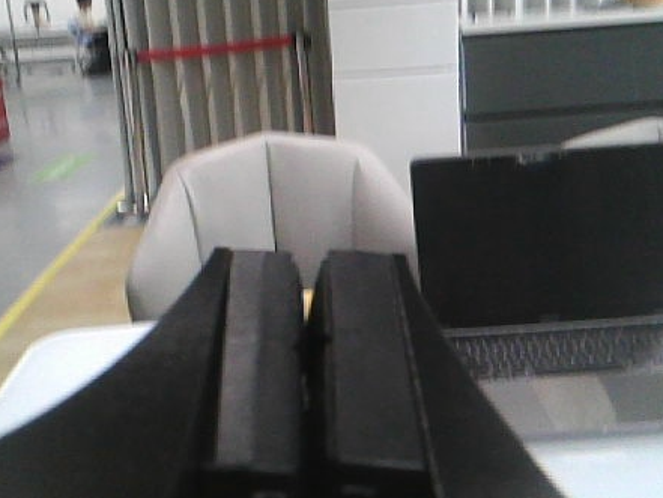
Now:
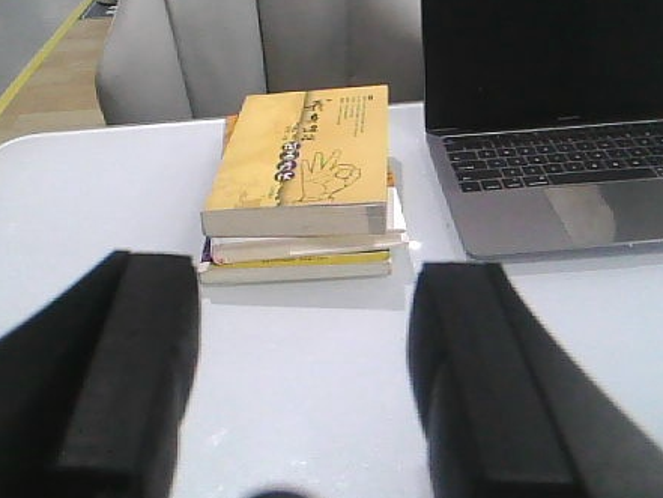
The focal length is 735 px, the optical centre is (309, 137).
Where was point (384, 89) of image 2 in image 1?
hidden
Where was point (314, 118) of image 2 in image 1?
hidden
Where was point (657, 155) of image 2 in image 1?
[628, 353]
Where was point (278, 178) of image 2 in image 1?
hidden
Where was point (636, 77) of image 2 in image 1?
[605, 283]
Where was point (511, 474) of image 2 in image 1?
on the gripper
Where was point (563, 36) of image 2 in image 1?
[537, 247]
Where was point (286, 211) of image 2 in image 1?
hidden
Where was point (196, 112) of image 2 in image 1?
hidden
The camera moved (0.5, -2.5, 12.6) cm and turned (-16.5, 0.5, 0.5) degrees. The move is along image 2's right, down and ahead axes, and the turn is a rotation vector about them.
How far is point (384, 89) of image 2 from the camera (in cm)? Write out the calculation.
Same point in image 1: hidden, so can't triangulate
Estimated depth: about 72.7 cm
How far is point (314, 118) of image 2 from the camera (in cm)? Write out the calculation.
Same point in image 1: hidden, so can't triangulate
Estimated depth: about 69.0 cm
